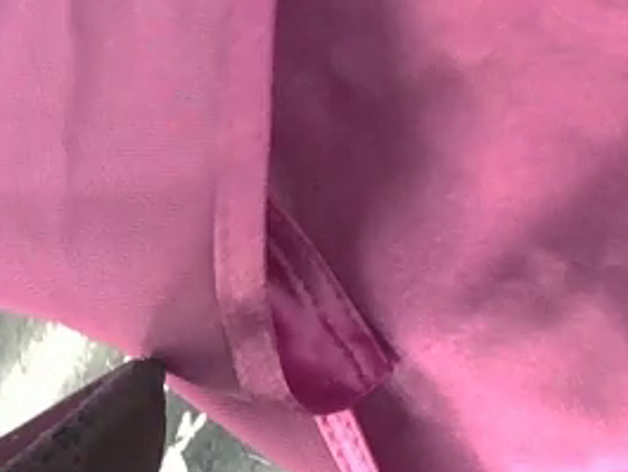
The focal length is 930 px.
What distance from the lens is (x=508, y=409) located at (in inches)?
6.93

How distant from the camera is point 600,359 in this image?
0.544 feet

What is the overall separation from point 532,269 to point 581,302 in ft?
0.04

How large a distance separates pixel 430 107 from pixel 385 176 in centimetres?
1.6

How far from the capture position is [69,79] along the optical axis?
6.65 inches

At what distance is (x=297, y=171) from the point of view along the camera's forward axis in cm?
17.8

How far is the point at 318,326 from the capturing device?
17.7cm

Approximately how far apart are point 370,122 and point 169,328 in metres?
0.05

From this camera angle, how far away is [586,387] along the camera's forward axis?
16.8 centimetres

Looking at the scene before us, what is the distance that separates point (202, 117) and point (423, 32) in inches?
1.62

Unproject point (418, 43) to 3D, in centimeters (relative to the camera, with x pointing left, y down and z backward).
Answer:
(-1.9, -3.4, -16.4)

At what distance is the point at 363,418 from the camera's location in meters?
0.19

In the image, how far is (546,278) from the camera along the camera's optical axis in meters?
0.17

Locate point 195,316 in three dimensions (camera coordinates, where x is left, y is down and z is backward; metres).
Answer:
(0.019, 0.013, -0.153)

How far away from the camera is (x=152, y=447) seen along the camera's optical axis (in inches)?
5.78

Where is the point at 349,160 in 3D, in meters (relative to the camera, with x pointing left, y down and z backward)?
(-0.007, -0.014, -0.174)

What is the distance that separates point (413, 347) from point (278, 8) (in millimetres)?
68

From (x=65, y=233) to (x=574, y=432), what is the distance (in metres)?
0.10
